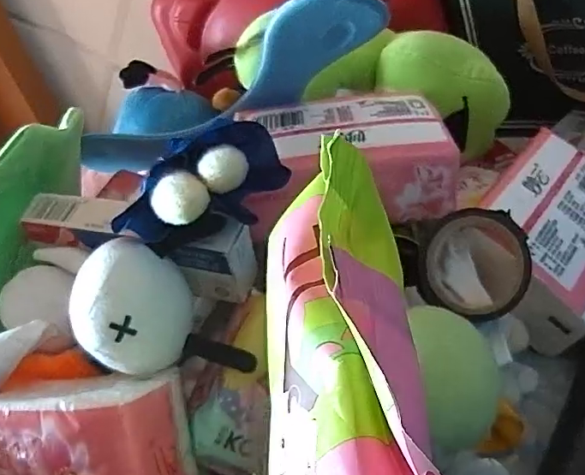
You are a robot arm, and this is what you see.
What's nearer the camera in this picture, the tape roll or the spot at (255, 80)?
The tape roll

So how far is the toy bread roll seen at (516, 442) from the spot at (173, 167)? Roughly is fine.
I don't see a toy bread roll.

What is the depth value of the spot at (333, 230)? Roughly is fine.
Approximately 10 centimetres

From this vantage point, how far off is the spot at (506, 3)? Roughly is fine.
Approximately 39 centimetres

